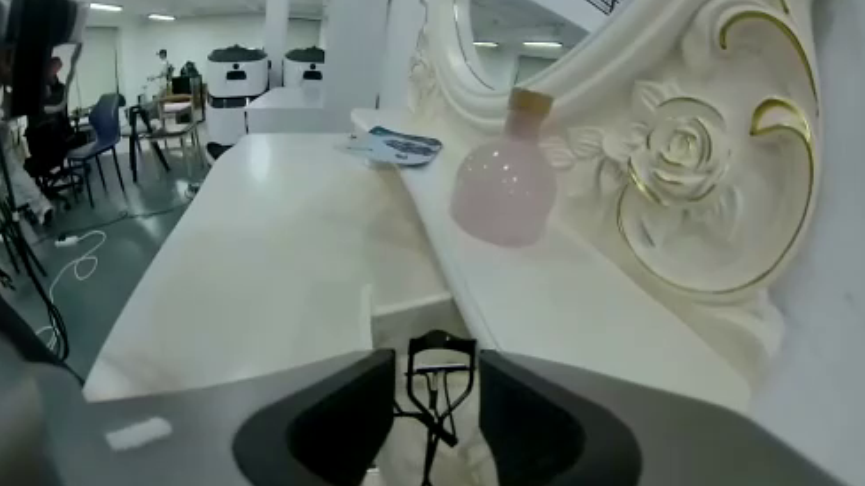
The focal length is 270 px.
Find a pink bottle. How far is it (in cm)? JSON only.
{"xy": [504, 192], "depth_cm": 17.9}
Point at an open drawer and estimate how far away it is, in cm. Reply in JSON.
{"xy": [399, 311], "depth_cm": 15.0}
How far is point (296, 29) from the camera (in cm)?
343.3
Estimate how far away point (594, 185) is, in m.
0.20
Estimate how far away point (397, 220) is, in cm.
37.0
